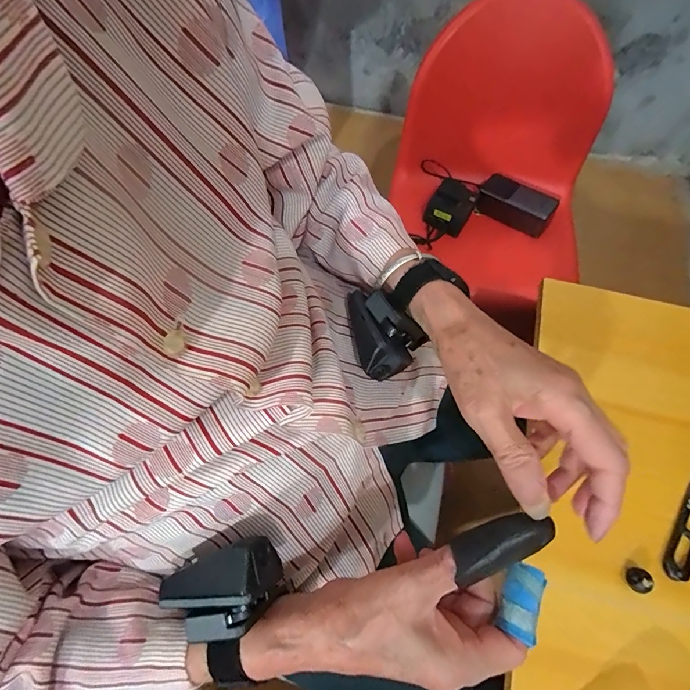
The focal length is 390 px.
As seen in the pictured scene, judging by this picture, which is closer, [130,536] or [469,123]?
[130,536]

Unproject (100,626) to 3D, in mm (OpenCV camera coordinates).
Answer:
(-146, 169, 234)

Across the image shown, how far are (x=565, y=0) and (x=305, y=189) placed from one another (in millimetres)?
560

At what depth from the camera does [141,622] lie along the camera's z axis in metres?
0.23

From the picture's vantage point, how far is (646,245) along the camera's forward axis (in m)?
1.11

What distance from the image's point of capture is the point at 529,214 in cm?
67.6

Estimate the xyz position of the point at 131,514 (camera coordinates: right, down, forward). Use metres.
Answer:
(-0.117, 0.094, 0.217)

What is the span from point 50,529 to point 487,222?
73.2 cm

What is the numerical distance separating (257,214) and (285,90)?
0.305ft

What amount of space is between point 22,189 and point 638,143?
1.47 meters

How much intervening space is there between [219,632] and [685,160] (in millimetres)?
1567

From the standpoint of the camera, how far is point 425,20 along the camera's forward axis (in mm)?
1007

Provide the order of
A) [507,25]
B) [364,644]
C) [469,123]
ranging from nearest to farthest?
[364,644]
[507,25]
[469,123]

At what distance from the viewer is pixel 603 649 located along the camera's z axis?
28.1cm

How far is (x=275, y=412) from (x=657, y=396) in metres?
0.38

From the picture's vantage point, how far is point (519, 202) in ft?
2.25

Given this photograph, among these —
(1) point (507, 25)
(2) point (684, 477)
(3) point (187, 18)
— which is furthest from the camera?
(1) point (507, 25)

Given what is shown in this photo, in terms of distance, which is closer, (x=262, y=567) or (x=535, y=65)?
(x=262, y=567)

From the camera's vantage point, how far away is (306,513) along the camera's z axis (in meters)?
0.27

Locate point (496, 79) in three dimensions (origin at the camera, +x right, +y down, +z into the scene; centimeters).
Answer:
(25.4, -44.0, 65.5)

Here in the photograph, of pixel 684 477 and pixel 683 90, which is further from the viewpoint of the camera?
pixel 683 90

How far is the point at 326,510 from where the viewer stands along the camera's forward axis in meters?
0.28

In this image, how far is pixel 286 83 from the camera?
0.26m
